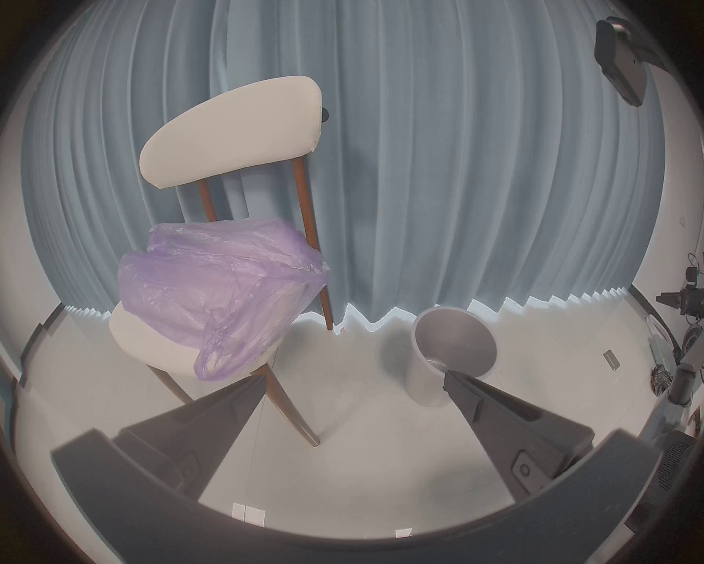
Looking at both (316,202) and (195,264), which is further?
(316,202)

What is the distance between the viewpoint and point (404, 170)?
0.47 metres

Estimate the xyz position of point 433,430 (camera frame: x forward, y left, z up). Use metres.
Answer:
(0.428, -0.230, -0.420)

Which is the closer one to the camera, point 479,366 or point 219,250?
point 219,250

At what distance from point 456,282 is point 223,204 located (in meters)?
0.83

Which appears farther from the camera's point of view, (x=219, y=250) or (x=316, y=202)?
(x=316, y=202)

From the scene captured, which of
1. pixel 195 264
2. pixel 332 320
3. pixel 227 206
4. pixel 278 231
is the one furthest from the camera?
pixel 332 320

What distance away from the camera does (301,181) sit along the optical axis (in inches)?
14.78

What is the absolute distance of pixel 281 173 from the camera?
47.2 cm

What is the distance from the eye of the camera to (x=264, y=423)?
44.7 centimetres

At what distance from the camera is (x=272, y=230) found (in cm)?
31.8

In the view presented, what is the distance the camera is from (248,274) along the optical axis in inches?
8.73

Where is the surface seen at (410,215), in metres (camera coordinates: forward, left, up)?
(0.536, -0.175, 0.201)

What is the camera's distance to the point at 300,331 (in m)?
0.75

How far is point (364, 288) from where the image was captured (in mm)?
623

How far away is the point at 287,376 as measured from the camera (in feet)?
1.90

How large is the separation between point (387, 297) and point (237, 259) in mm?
537

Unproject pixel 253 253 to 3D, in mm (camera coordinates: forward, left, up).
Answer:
(265, 149, 43)

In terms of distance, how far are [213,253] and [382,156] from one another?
15.92 inches

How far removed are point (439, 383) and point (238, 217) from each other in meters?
0.70

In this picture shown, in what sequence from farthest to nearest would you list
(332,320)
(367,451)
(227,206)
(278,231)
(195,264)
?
(332,320) → (227,206) → (367,451) → (278,231) → (195,264)

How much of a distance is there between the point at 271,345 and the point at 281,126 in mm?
390

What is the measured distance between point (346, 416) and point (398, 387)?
7.26 inches
